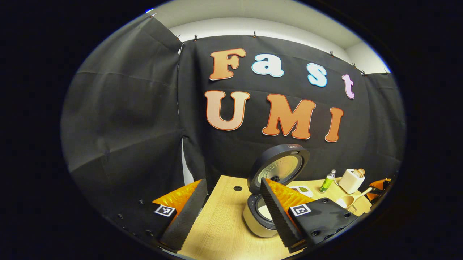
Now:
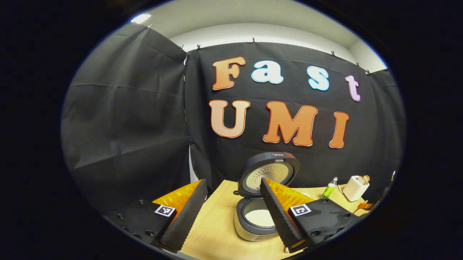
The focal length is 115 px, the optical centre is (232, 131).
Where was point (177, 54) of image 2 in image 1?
[173, 43]
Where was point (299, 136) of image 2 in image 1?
[298, 129]
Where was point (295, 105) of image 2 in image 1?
[294, 99]
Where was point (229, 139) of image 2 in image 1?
[226, 132]
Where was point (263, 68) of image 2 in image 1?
[263, 61]
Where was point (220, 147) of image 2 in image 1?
[215, 140]
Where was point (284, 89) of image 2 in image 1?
[284, 82]
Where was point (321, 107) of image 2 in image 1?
[319, 102]
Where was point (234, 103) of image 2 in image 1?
[233, 94]
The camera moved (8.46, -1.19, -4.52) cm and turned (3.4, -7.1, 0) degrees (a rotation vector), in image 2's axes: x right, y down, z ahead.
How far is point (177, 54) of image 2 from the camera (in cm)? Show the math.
Same point in image 1: (173, 43)
Lens distortion: too large to triangulate
Depth by eye ≈ 75.1 cm
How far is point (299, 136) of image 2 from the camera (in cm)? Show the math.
Same point in image 1: (298, 129)
Lens distortion: too large to triangulate
Depth by eye ≈ 70.8 cm
